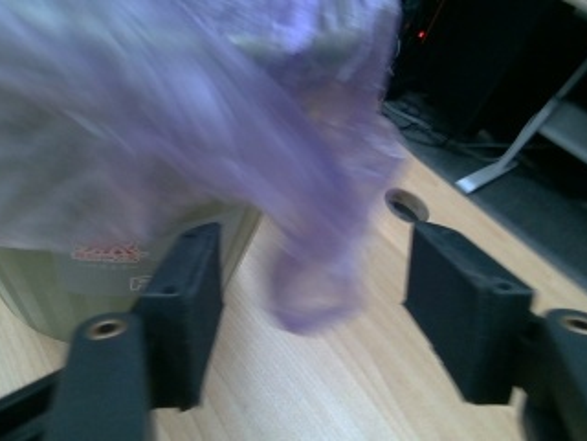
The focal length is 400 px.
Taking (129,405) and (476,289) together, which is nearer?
(129,405)

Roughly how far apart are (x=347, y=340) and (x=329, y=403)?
0.155ft

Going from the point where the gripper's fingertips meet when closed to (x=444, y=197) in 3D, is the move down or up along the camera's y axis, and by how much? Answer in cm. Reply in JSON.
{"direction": "up", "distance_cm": 3.2}

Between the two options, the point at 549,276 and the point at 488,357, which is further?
the point at 549,276

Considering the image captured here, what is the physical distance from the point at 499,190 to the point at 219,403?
1.809 meters

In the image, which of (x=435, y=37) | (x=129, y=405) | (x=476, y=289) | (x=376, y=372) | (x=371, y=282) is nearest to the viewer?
(x=129, y=405)

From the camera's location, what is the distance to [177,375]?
6.7cm

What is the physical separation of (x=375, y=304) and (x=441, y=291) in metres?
0.234

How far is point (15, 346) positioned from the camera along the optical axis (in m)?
0.217

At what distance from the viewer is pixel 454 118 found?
1785 mm

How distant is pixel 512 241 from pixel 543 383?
399mm

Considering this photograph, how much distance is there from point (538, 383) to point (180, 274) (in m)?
0.064

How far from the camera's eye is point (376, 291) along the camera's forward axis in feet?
1.050

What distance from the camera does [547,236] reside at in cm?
162.0

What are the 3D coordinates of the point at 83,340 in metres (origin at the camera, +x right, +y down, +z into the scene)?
(-0.032, 0.018, 0.059)

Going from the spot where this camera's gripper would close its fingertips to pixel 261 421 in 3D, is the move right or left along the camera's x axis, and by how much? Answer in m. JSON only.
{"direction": "left", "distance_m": 0.024}

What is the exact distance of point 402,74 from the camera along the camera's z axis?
6.653 ft

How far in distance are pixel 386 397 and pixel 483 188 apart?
1674 millimetres

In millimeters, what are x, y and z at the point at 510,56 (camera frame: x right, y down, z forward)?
(789, -598, 1468)

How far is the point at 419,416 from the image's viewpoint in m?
0.260

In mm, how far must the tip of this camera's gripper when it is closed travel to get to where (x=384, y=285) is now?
229

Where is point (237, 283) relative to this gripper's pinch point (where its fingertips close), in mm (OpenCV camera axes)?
(-45, 39, 174)

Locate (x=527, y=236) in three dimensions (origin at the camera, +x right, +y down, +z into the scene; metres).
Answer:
(0.912, 0.061, 1.582)

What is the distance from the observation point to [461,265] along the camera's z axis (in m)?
0.078

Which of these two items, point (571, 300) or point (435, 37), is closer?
point (571, 300)

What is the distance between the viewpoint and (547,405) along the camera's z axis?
65 millimetres

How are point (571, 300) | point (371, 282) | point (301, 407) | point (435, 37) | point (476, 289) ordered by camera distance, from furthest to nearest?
point (435, 37) > point (571, 300) > point (371, 282) > point (301, 407) > point (476, 289)
